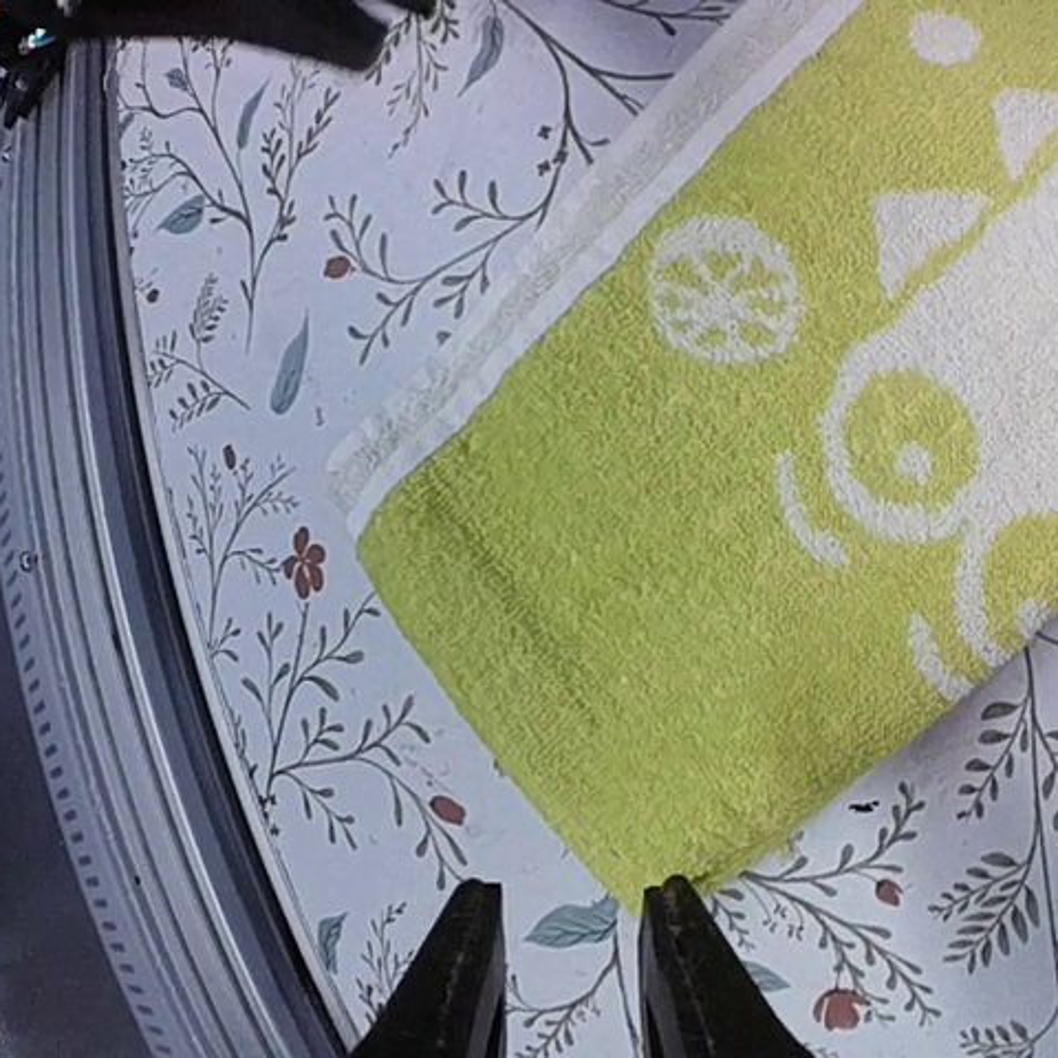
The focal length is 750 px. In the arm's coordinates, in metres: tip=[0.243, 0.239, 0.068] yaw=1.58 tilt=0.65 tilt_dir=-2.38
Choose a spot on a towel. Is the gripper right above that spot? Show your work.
Towel: pixel (893, 320)
Where the gripper would land: (694, 792)
Offset right in the picture ≈ 0.041 m
Offset up in the picture ≈ 0.089 m
Picture right, in the arm's axes = (cos(yaw), sin(yaw)) = (cos(1.58), sin(1.58)) = (-0.009, 1.000)
Picture up, in the arm's axes = (-sin(yaw), cos(yaw)) = (-1.000, -0.009)
Move = offset right × picture right + offset up × picture up = 0.041 × (-0.009, 1.000) + 0.089 × (-1.000, -0.009) = (-0.089, 0.040) m
Goal = tip + move = (0.243, 0.239) + (-0.089, 0.040) = (0.154, 0.279) m
Distance to move = √((-0.089)² + 0.040²) = 0.098 m
Lined up (within 0.02 m)? 0.098 ≥ 0.02, so no
